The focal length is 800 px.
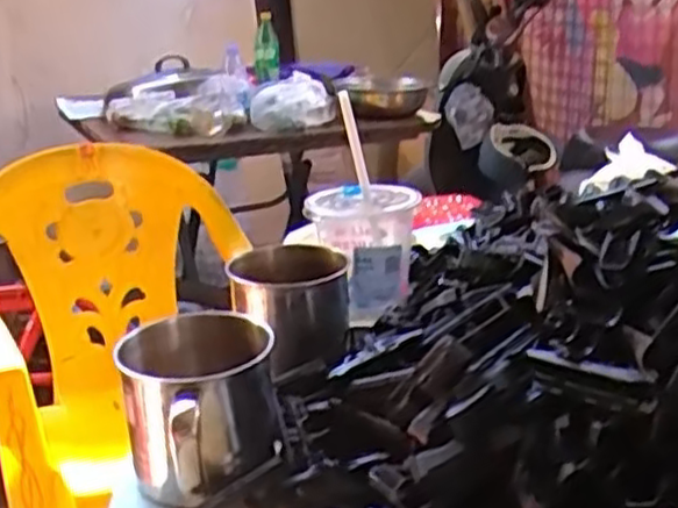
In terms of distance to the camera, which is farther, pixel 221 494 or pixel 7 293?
pixel 7 293

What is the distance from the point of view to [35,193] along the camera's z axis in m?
1.40

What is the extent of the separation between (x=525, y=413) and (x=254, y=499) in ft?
0.54

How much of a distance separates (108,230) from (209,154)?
0.38 meters

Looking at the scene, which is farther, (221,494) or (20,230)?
(20,230)

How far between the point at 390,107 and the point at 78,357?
3.342ft

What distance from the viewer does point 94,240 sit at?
4.846 feet

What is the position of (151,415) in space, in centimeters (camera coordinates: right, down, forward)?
(-10.7, 9.3, 46.5)

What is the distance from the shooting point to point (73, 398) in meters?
1.46

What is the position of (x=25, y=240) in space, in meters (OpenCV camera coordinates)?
(-0.550, -0.025, 1.425)

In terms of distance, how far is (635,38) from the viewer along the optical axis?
2.64 metres

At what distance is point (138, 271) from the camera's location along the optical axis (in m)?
1.55

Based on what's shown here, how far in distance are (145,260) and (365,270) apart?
3.230 ft

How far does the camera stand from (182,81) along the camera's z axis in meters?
2.03

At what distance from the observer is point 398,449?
45.9 centimetres

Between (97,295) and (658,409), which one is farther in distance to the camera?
(97,295)

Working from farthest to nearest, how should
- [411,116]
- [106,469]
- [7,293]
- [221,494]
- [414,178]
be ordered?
[414,178], [411,116], [7,293], [106,469], [221,494]

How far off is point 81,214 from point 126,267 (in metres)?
0.14

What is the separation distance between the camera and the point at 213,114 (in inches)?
78.06

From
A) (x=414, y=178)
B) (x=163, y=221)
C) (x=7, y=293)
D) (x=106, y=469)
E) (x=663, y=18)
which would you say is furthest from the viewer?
(x=414, y=178)

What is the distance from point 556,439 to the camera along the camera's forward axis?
0.40 m

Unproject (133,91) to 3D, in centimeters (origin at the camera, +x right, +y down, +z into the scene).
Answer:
(-49.7, -39.4, 195.2)

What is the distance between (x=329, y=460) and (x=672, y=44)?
2.45m
